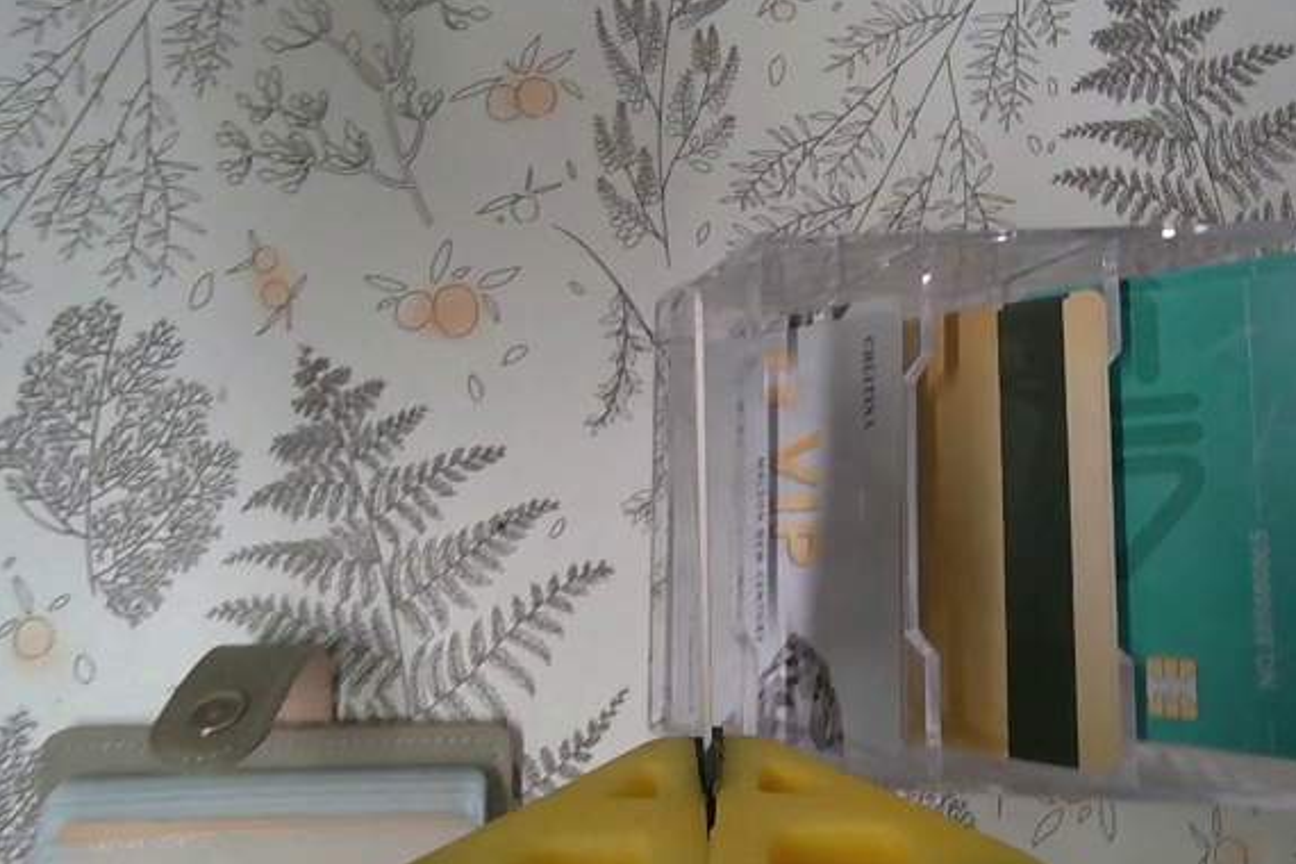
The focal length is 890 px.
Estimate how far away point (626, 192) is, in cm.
21.9
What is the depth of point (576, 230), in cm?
21.7
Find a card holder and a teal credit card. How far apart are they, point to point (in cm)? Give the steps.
Card holder: pixel (217, 833), depth ≈ 18.6 cm
Teal credit card: pixel (1238, 590), depth ≈ 15.6 cm
Gap in the image plane ≈ 20.6 cm
Depth gap = 18.6 - 15.6 = 3.0 cm
Distance = √(gap in the image plane² + depth gap²) = √(20.6² + 3.0²) = 20.8 cm
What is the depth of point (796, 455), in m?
0.182
